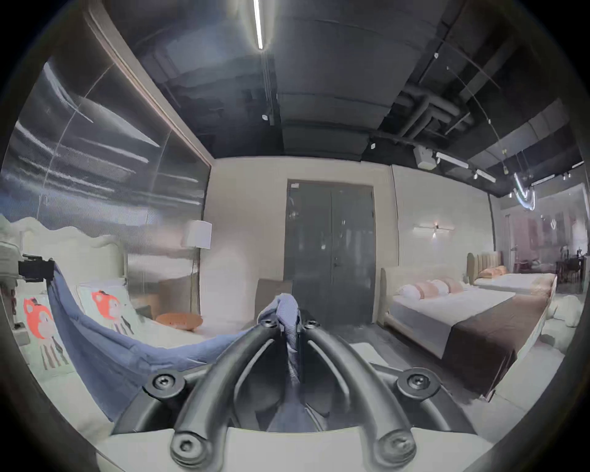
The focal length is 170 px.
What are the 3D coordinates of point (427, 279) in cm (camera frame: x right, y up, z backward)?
(215.4, -69.0, -225.4)

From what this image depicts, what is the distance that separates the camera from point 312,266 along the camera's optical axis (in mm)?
2562

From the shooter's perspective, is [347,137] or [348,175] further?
[348,175]

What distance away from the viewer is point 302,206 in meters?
2.662

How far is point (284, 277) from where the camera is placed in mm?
2525

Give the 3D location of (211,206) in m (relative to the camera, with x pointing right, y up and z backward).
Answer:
(-1.370, 0.497, -2.631)

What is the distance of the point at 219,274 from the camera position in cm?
247.1

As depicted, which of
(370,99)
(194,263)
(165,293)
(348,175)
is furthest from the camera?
(348,175)

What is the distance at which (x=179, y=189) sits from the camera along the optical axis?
1962mm

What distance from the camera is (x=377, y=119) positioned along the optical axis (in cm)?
170.5

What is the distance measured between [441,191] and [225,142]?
4428mm

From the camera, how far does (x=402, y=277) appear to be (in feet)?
7.589

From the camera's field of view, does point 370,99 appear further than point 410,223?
No

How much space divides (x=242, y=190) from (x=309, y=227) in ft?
4.004

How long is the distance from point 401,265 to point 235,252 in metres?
2.662

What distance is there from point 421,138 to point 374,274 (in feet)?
10.023

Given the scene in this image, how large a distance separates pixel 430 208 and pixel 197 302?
445.4 centimetres

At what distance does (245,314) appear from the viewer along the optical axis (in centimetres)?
241.9

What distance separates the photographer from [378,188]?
8.946 ft

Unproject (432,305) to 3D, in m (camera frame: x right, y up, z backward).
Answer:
(1.629, -0.816, -1.542)

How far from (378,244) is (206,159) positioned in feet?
10.319

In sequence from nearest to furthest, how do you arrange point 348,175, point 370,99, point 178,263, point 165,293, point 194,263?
point 370,99 → point 165,293 → point 178,263 → point 194,263 → point 348,175

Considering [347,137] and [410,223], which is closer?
[347,137]
